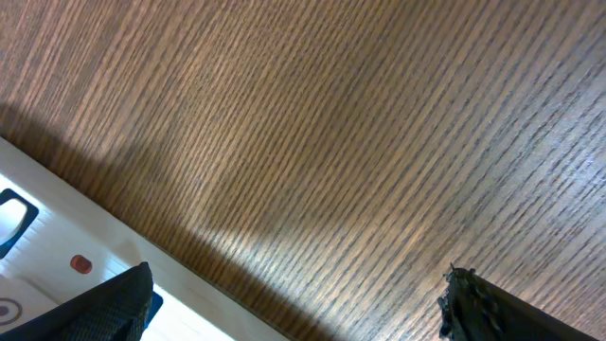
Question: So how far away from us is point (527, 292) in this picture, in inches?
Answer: I'd estimate 4.1 inches.

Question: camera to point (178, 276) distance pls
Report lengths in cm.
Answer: About 11.2 centimetres.

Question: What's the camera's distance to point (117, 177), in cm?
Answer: Close to 12.1 centimetres.

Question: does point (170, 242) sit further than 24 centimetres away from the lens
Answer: No.

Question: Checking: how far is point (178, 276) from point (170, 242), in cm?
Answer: approx 1.5 centimetres

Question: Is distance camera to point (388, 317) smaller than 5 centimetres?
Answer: No.

